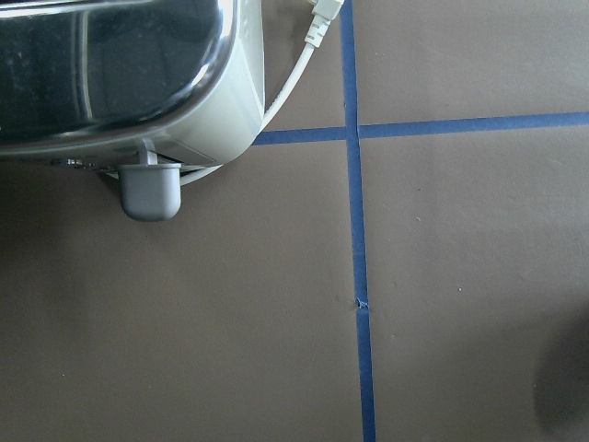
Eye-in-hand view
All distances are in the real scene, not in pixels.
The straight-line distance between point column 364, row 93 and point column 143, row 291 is 23 cm.
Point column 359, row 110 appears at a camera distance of 33 cm.
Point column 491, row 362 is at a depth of 34 cm.
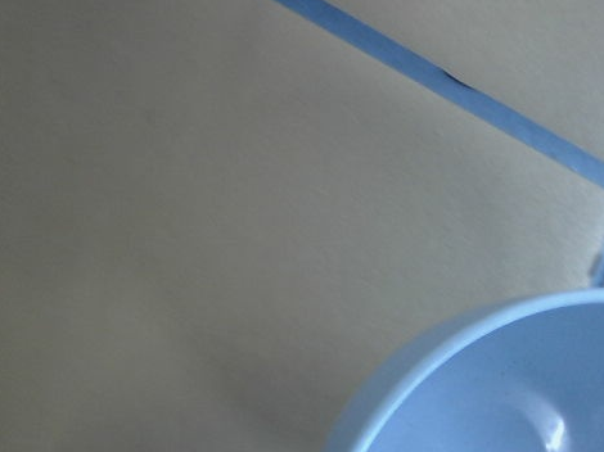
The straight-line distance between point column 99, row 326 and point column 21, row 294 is 3 cm.
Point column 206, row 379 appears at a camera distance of 23 cm.
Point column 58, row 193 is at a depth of 21 cm.
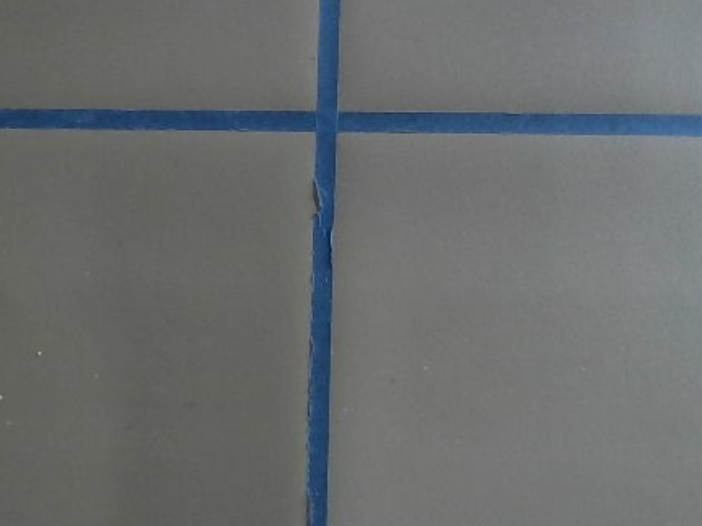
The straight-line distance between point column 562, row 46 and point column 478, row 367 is 16 cm.
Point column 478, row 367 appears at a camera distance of 36 cm.
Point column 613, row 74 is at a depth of 35 cm.
